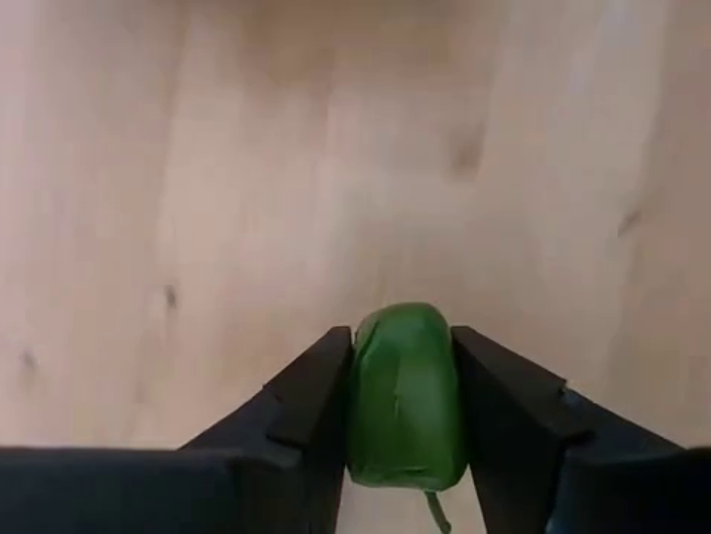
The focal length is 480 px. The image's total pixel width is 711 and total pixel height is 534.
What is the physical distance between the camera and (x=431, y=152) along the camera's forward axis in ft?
0.47

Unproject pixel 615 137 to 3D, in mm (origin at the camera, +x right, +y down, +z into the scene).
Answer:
(77, -38, 140)

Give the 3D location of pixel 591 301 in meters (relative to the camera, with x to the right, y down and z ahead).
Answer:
(0.070, 0.010, 0.141)

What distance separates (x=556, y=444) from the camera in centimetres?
6.0

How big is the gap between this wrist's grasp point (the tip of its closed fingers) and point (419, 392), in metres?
0.02

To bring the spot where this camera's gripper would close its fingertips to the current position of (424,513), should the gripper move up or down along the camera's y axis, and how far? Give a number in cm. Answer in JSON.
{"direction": "down", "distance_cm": 5.5}

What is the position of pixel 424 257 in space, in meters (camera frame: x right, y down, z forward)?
(0.021, -0.003, 0.144)

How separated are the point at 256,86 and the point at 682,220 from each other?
0.435 ft

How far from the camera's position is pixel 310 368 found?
8.2 centimetres

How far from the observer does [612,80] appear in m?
0.14

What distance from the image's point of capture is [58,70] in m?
0.15

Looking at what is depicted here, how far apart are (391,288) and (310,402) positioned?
0.258 feet

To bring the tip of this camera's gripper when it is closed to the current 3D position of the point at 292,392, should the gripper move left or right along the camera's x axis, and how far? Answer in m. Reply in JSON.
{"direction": "left", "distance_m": 0.021}

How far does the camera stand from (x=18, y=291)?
0.15 m

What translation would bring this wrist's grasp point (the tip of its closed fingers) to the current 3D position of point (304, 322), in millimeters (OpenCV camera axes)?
(-27, -3, 37)

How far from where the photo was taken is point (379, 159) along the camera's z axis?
0.14m

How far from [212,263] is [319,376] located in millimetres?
82

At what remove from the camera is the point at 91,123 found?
14.9cm

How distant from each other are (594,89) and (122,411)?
0.17 m

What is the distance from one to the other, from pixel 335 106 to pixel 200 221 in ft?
0.18

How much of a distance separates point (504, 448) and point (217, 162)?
0.11 m

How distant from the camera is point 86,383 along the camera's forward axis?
0.495 ft
